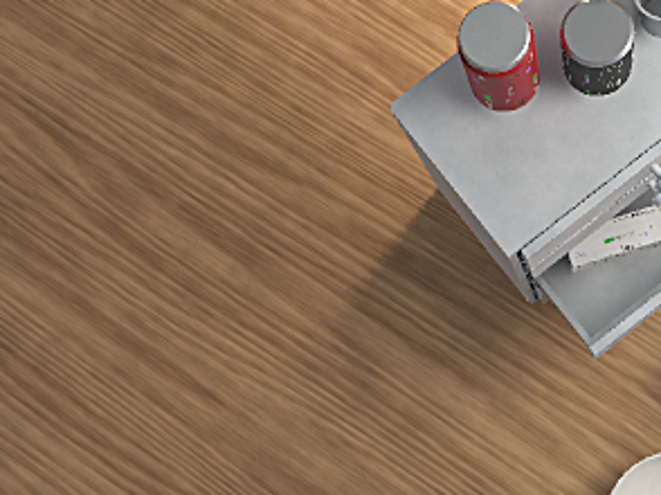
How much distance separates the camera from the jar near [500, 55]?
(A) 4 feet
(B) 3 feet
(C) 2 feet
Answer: (A) 4 feet
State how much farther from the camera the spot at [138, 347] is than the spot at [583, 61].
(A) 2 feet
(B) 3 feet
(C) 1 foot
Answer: (A) 2 feet
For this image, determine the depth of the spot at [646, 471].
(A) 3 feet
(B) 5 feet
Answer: (B) 5 feet
